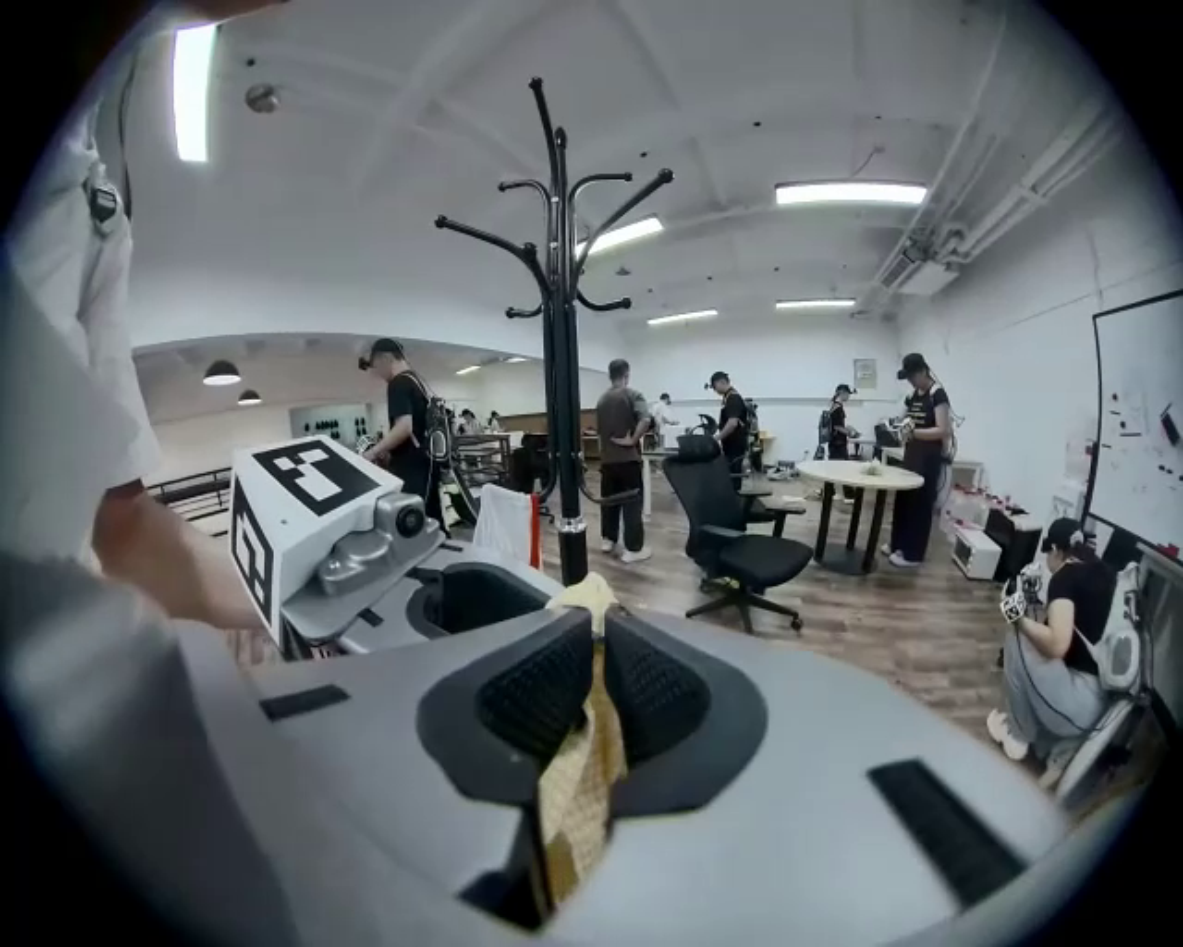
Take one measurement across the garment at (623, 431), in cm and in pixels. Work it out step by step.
Actual size ~ 54.3 cm
Endpoints: (623, 387), (623, 461)
Apparent size = 461 - 387 = 74 px
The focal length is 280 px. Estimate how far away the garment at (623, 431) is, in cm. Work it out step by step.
Distance from the camera = focal length * actual size / apparent size = 280 * 54.3 / 74 = 205.5 cm
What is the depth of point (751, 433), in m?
2.790
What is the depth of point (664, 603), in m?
1.644
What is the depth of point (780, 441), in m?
4.907
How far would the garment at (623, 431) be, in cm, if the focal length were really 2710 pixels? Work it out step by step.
Distance from the camera = focal length * actual size / apparent size = 2710 * 54.3 / 74 = 1988.6 cm
